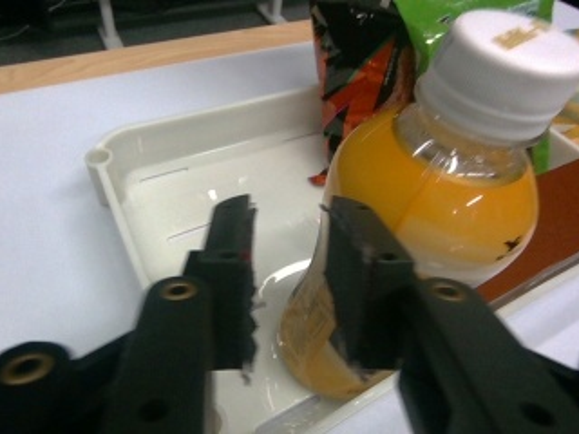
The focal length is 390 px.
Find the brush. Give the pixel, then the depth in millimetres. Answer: There isn't a brush in this view.
